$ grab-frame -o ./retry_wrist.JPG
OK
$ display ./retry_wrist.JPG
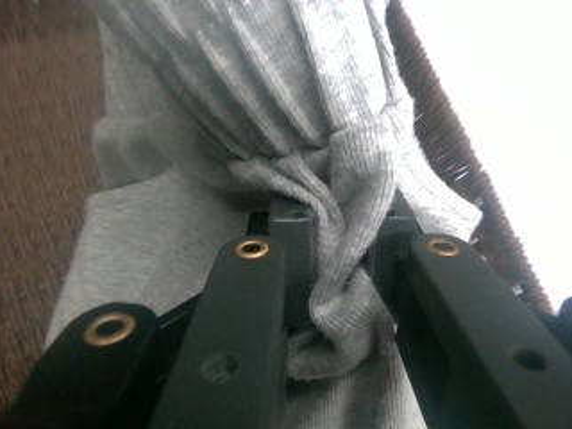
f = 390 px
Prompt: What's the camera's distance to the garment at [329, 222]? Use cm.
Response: 8.8

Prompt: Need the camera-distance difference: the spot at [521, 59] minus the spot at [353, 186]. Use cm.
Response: 27.5

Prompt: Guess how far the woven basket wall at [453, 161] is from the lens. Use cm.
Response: 17.4

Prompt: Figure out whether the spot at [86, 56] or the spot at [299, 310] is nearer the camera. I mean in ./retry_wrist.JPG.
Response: spot at [299, 310]

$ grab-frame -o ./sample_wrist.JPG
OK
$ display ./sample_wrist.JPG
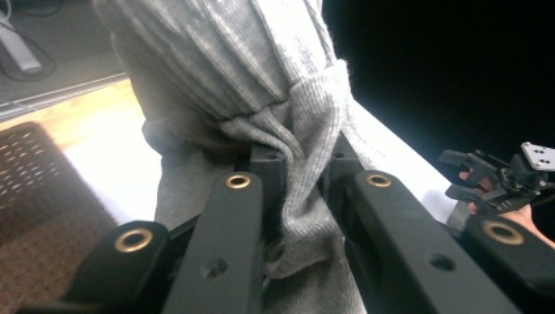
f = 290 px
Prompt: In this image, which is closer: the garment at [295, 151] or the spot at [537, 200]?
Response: garment at [295, 151]

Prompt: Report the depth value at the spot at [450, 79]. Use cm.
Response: 63.1

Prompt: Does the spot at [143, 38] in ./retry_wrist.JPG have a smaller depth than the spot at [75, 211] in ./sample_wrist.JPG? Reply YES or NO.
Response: YES

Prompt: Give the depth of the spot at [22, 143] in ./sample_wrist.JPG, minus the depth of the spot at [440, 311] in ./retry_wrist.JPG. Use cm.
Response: 21.7

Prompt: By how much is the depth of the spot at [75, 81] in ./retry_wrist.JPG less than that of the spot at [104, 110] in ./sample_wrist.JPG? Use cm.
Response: 20.5

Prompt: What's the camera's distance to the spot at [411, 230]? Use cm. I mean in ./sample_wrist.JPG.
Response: 6.1

